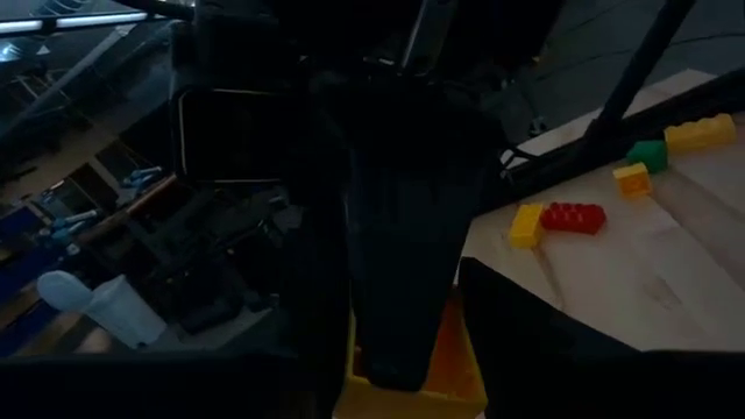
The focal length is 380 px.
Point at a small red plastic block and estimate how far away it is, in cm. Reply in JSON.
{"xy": [565, 217], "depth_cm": 46.2}
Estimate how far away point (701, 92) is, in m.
0.52
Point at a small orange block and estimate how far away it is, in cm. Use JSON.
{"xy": [694, 135], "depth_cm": 46.0}
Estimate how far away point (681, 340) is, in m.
0.30
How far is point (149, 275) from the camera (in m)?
2.98
